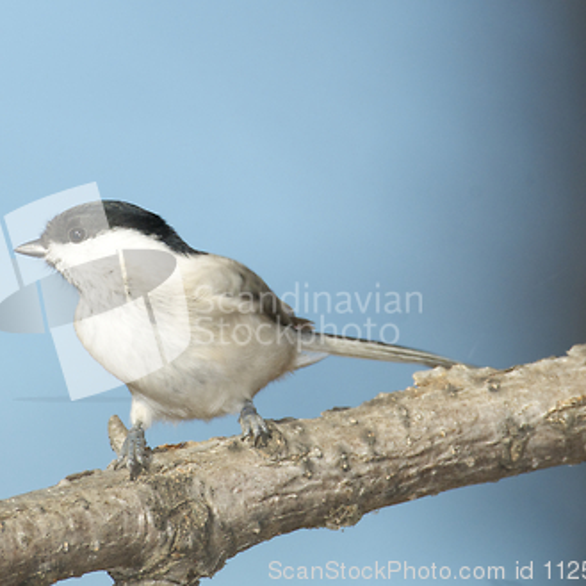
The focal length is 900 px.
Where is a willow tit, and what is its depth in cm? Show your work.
Pixel: (184, 319)
Endpoints: (24, 244), (447, 366)
Size in the image = √((447 − 24)² + (366 − 244)²) = 440 px
Actual size ≈ 11.0 cm
Distance from the camera = focal length × actual size / size in the image = 900 × 11.0 / 440 = 22.5 cm
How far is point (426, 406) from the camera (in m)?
0.221
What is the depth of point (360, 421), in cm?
22.0
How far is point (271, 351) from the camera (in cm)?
23.6
